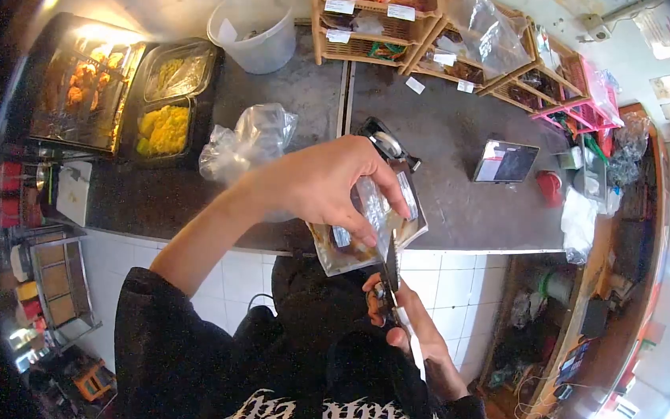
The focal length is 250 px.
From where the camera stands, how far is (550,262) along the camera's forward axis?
1240 millimetres

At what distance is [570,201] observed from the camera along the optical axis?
0.704 meters

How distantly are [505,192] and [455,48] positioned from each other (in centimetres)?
54.9

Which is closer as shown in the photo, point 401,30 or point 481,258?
point 401,30

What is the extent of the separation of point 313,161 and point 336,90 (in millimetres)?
625

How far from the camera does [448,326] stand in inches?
63.86

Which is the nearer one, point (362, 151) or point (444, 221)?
point (362, 151)

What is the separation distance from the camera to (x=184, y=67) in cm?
63.8

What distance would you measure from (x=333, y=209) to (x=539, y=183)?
1007 millimetres

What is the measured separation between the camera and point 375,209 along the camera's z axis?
23.9 cm

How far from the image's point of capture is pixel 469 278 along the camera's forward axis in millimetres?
1581

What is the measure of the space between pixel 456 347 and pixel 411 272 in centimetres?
86.0

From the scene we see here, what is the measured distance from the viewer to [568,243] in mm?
738

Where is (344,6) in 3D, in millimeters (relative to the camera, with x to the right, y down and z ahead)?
(6, -420, 378)

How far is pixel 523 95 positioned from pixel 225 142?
1110 millimetres

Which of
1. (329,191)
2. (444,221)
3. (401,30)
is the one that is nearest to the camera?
(329,191)

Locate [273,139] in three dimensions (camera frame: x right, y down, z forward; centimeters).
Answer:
(-17.3, -19.3, 64.8)

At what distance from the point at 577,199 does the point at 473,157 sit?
0.625 metres

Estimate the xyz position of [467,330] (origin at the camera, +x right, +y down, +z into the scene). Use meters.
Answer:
(1.049, 0.979, 1.593)

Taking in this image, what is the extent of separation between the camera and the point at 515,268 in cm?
143.6

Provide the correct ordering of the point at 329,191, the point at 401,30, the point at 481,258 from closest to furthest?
the point at 329,191
the point at 401,30
the point at 481,258

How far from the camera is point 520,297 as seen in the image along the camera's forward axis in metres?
1.372

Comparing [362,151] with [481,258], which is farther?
[481,258]
